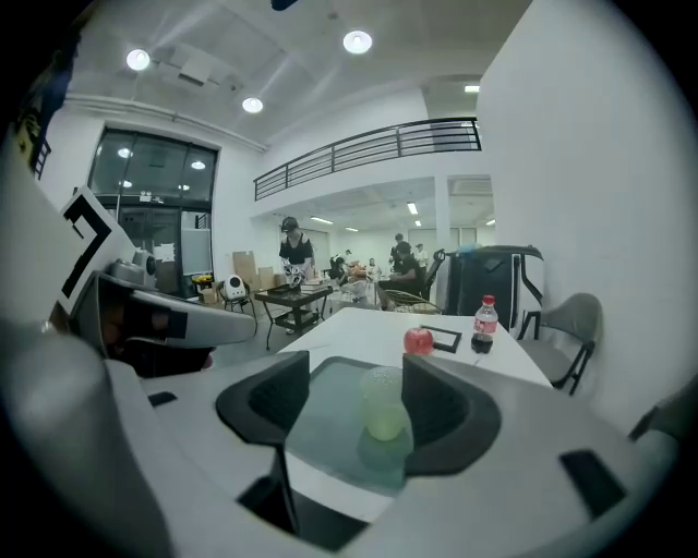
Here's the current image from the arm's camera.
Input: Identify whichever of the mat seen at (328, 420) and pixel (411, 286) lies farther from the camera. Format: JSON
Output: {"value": "pixel (411, 286)"}
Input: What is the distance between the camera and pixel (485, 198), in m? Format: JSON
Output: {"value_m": 3.07}
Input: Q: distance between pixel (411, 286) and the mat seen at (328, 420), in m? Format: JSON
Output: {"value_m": 2.04}
